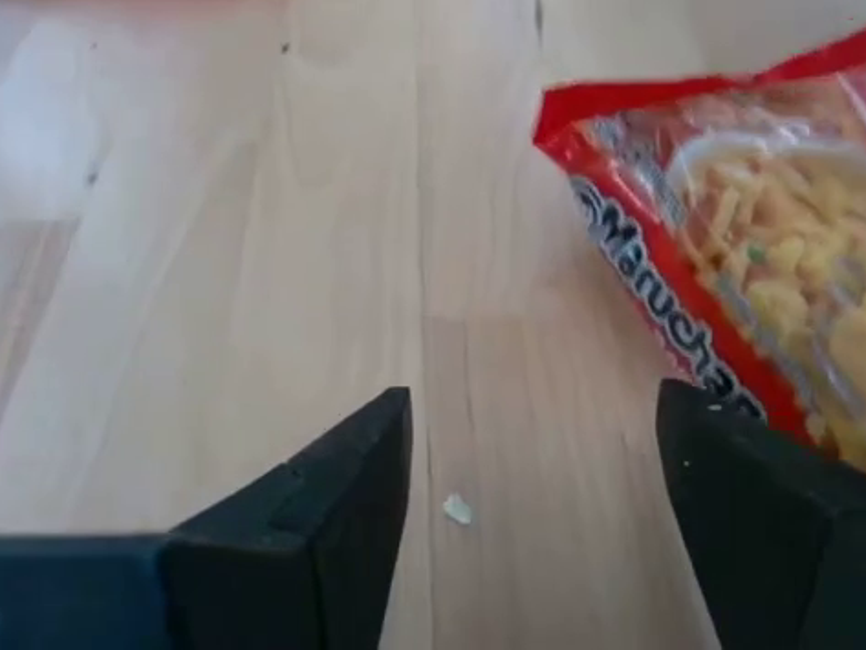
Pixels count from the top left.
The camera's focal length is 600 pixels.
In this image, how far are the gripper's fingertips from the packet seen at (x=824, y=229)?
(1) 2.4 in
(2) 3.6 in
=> 1
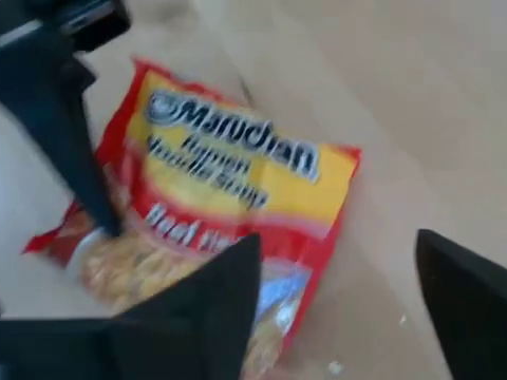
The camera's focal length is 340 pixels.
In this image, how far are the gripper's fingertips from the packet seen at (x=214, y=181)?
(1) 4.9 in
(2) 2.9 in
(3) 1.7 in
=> 2
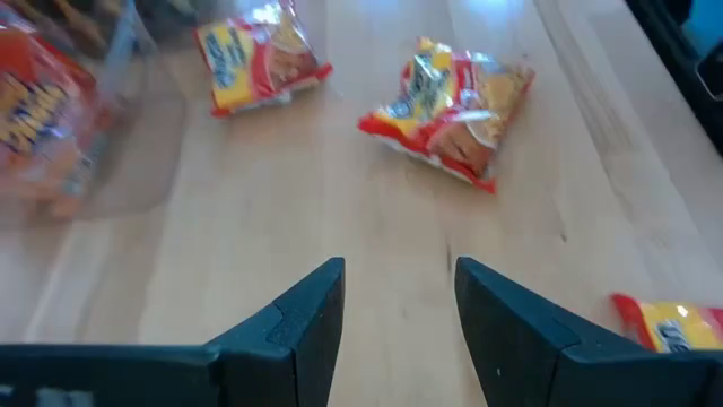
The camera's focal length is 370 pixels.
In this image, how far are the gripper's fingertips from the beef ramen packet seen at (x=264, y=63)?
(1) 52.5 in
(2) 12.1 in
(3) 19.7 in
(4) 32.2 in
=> 2
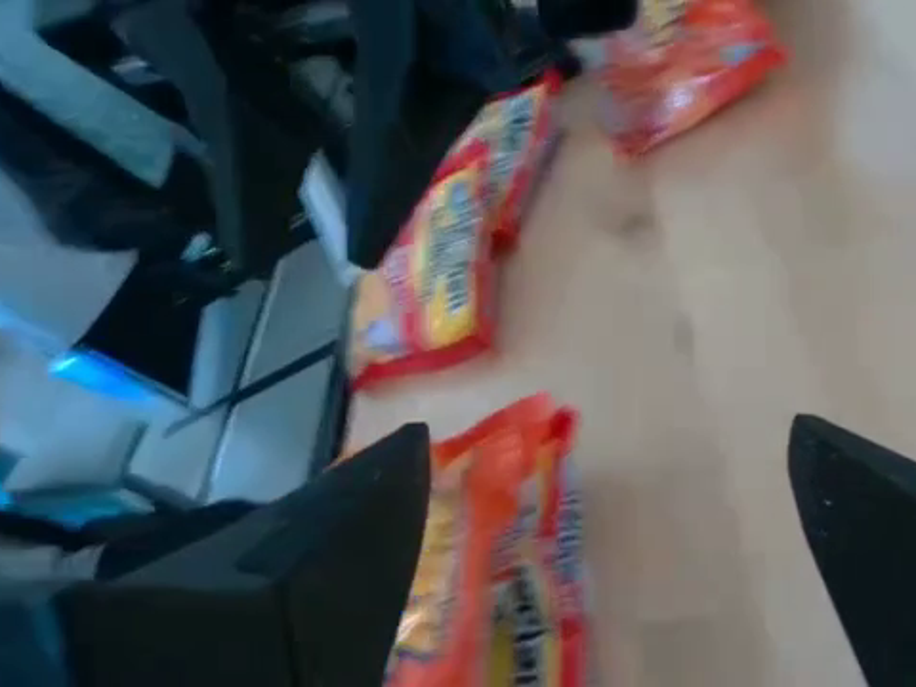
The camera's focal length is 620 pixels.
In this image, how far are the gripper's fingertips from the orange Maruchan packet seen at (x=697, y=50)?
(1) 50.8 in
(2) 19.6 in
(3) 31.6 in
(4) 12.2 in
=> 4
